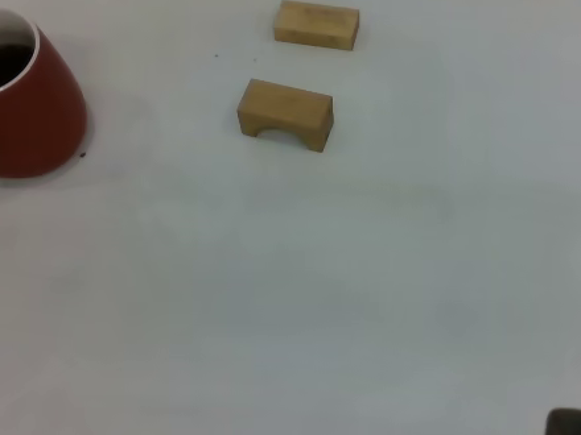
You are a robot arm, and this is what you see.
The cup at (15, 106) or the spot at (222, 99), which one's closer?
cup at (15, 106)
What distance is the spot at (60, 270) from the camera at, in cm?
53.2
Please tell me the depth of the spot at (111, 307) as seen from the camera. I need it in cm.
51.7
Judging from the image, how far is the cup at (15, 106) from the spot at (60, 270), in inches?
4.2
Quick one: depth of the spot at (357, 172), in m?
0.563
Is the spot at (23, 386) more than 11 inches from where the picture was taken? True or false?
True
